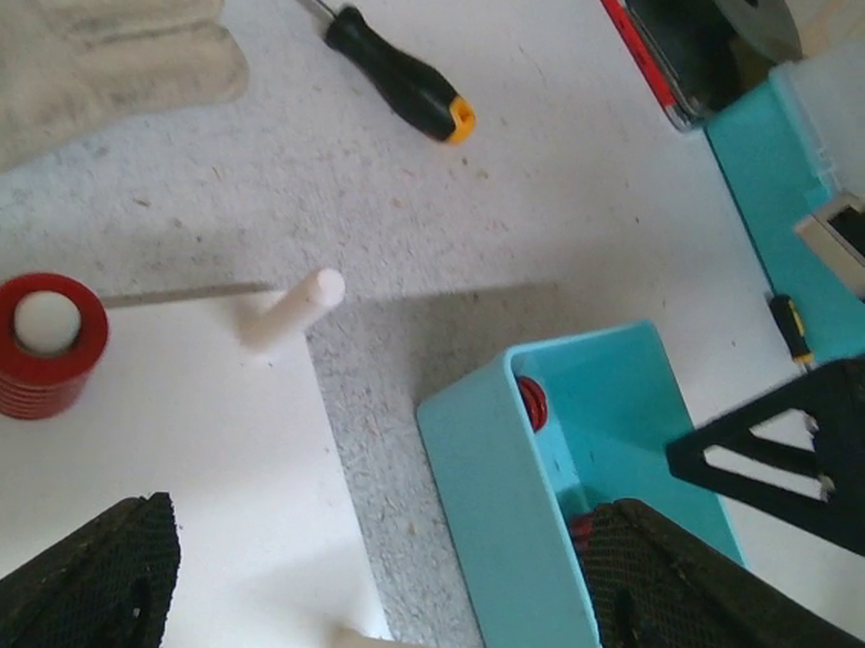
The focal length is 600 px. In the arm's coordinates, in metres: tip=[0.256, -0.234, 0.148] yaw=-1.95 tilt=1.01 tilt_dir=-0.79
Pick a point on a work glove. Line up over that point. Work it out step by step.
Work glove: at (20, 49)
Where the gripper would land: (170, 571)
Gap right in the picture ≈ -0.087 m
Gap up in the picture ≈ 0.169 m
Picture right, in the arm's axes = (cos(yaw), sin(yaw)) = (cos(-1.95), sin(-1.95)) = (-0.370, -0.929)
Picture up, in the arm's axes = (-sin(yaw), cos(yaw)) = (0.929, -0.370)
Move = gap right × picture right + gap up × picture up = -0.087 × (-0.370, -0.929) + 0.169 × (0.929, -0.370) = (0.189, 0.018) m
Target = tip + move = (0.256, -0.234) + (0.189, 0.018) = (0.445, -0.216) m
Length of the move = √(0.189² + 0.018²) = 0.190 m
Already lined up (within 0.02 m)? 0.190 ≥ 0.02, so no
